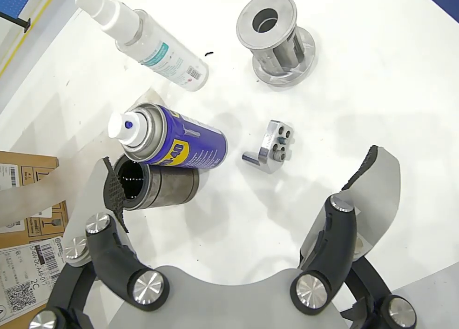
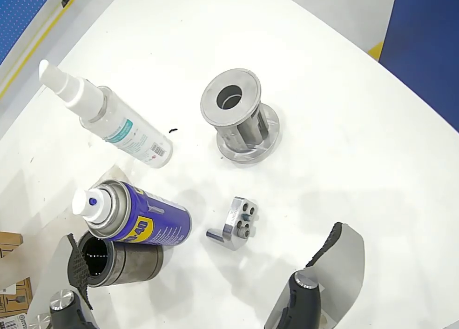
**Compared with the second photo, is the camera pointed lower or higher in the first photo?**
lower

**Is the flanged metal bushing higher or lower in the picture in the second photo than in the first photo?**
lower

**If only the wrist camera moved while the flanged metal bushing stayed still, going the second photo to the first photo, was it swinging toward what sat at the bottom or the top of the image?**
the bottom

